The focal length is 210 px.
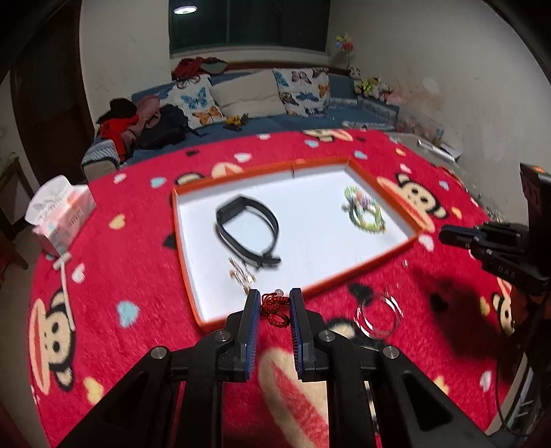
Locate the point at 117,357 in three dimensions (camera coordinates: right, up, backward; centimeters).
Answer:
(-16.0, -11.8, -14.3)

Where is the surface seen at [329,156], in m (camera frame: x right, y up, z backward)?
(0.109, 0.171, -0.402)

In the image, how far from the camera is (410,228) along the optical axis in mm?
265

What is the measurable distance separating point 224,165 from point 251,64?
83.52 inches

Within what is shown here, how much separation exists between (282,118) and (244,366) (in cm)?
174.3

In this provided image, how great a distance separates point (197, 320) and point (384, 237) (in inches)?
9.89

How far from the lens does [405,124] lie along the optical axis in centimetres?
145.2

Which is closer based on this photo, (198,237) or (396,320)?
(396,320)

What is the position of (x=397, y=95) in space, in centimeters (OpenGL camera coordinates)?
(127.2, 150.6, -155.7)

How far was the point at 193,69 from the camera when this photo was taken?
121.9cm

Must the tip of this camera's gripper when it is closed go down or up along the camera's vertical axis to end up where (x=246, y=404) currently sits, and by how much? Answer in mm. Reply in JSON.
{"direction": "down", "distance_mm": 102}

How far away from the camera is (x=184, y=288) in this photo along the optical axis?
203 millimetres

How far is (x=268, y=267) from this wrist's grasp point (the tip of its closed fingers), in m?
0.095

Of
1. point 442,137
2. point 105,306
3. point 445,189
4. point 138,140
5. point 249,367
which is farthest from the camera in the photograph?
point 442,137

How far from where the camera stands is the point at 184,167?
0.351 m

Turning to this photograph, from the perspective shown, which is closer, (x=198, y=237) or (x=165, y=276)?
(x=165, y=276)

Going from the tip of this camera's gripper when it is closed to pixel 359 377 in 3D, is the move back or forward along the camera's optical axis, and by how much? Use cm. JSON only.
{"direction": "back", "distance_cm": 7.7}

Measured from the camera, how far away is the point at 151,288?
0.198 meters

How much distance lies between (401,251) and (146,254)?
0.331 m

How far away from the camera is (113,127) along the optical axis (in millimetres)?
851

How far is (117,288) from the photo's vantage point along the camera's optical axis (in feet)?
0.630

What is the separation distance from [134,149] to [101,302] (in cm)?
125.7

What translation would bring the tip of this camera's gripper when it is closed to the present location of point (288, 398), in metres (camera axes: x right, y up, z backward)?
(0.011, -0.099, -0.011)

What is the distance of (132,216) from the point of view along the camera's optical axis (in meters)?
0.266

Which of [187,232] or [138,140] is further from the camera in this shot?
[138,140]

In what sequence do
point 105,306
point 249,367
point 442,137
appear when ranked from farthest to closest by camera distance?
1. point 442,137
2. point 105,306
3. point 249,367

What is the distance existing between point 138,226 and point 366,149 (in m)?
0.499
